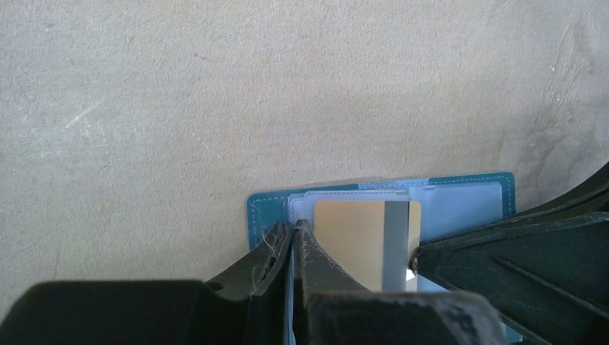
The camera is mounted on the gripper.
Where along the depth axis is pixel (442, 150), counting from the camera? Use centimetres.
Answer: 18 cm
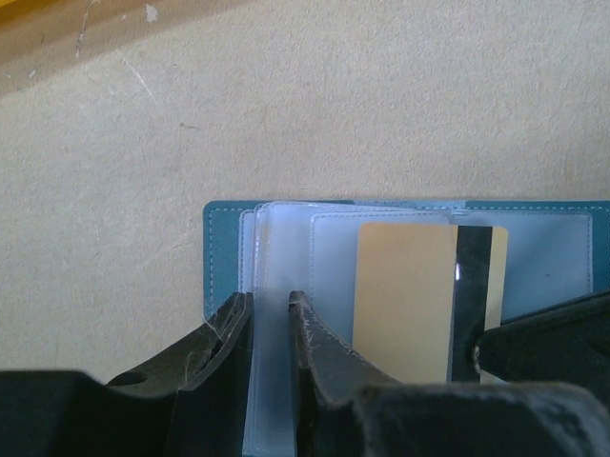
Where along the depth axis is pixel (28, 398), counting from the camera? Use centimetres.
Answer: 3 cm
